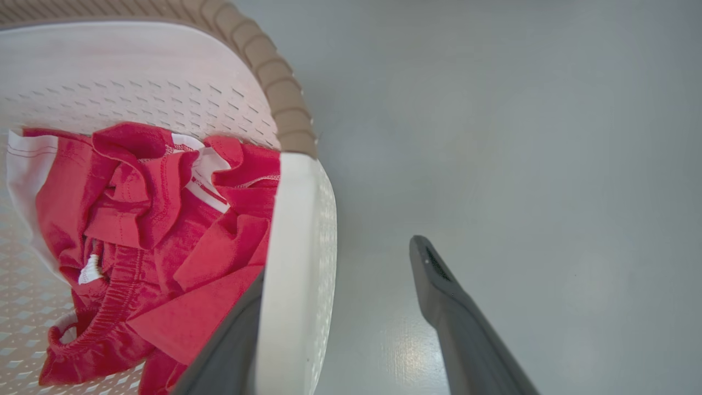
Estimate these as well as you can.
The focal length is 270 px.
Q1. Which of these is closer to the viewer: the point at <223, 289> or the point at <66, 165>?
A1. point at <223, 289>

